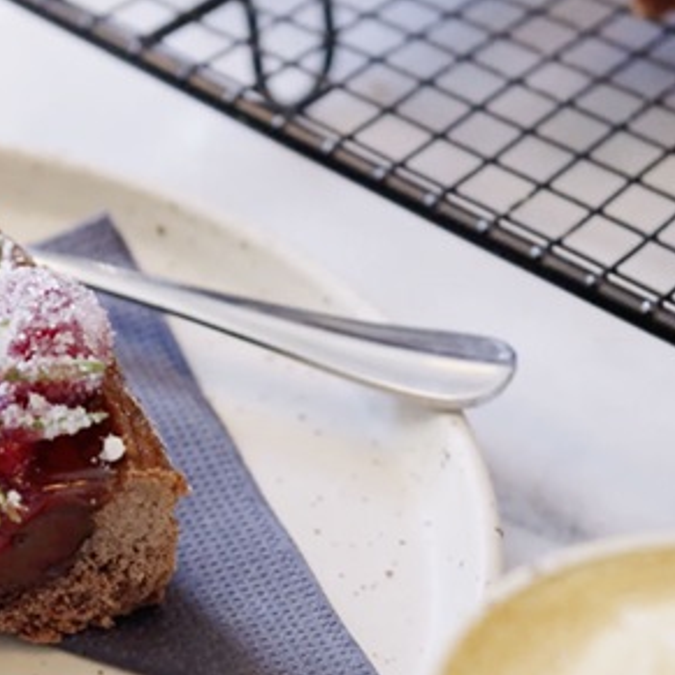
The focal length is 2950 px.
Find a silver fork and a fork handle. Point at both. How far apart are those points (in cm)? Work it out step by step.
Silver fork: at (253, 321), depth ≈ 51.1 cm
Fork handle: at (321, 337), depth ≈ 50.6 cm
Difference across the image ≈ 1.2 cm
Depth difference = 51.1 − 50.6 = 0.5 cm
Distance = √(difference across the image² + depth difference²) = √(1.2² + 0.5²) = 1.3 cm
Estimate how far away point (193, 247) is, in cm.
54.1
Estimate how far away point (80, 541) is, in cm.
47.4
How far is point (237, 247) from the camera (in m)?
0.535
